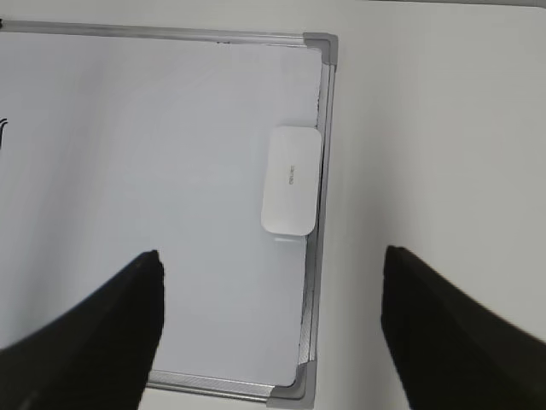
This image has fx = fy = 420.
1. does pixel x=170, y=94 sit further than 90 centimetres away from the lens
no
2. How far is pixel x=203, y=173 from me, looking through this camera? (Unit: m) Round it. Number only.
0.52
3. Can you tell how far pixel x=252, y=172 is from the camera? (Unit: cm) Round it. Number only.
51
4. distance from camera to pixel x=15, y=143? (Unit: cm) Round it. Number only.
55
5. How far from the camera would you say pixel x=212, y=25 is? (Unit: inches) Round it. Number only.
23
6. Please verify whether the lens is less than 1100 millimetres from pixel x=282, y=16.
yes
